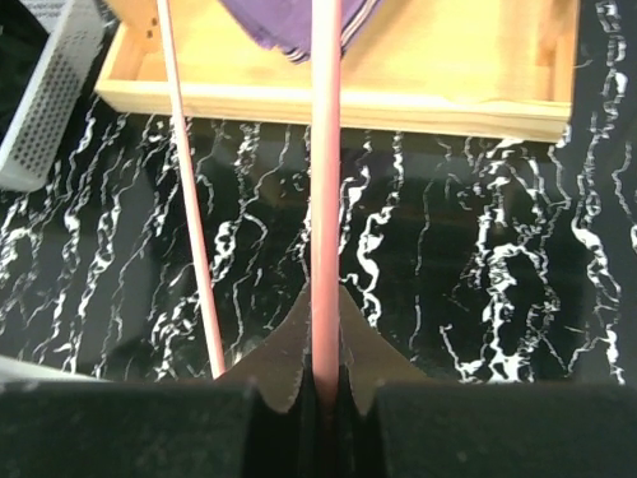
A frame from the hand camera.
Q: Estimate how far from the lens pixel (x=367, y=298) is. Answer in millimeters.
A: 526 millimeters
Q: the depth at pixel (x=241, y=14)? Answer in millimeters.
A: 456 millimeters
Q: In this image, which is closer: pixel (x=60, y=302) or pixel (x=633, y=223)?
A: Pixel (x=633, y=223)
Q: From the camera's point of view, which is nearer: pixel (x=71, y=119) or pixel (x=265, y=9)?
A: Pixel (x=265, y=9)
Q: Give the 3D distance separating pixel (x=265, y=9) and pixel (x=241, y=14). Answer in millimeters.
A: 23 millimeters
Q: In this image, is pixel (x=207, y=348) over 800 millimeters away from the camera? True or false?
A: False
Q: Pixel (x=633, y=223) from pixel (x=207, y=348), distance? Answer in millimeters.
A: 462 millimeters
